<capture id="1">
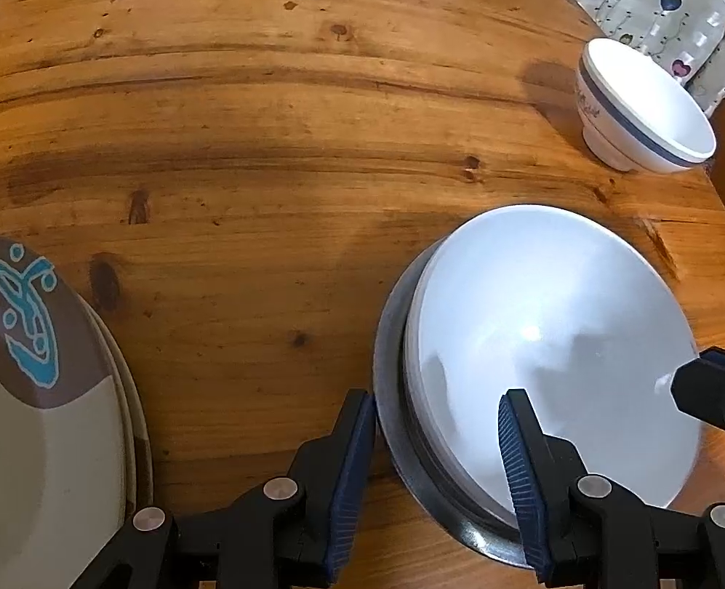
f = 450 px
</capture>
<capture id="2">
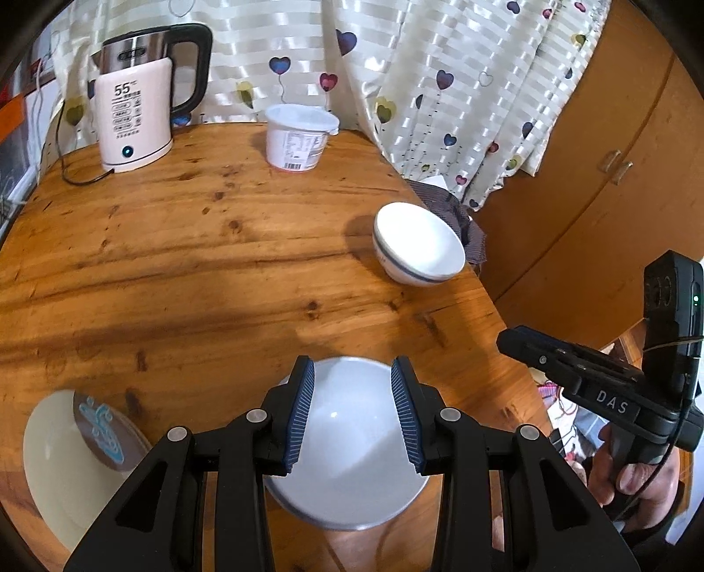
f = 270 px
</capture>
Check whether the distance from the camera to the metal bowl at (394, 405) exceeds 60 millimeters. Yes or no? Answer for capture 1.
yes
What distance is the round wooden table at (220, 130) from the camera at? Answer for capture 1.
212 millimeters
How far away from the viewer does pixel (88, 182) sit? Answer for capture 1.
183 millimeters
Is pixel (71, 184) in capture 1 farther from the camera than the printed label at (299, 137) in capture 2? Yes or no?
no
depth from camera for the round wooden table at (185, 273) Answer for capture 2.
240 millimeters
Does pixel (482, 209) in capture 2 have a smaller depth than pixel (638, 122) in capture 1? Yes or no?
no
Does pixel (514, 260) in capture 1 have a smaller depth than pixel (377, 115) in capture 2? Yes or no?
yes
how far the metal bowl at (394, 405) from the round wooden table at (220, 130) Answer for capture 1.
170 millimeters
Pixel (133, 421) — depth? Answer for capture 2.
149 millimeters
